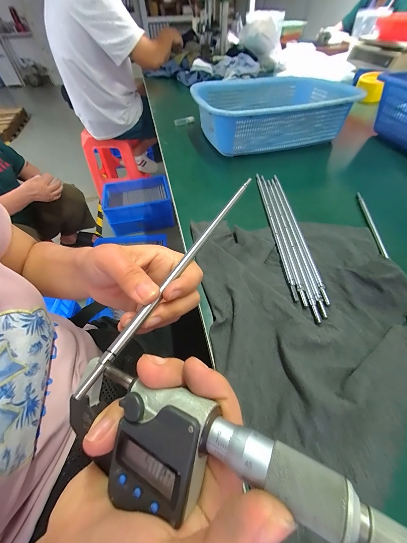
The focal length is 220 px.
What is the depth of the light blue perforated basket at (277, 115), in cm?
51.6
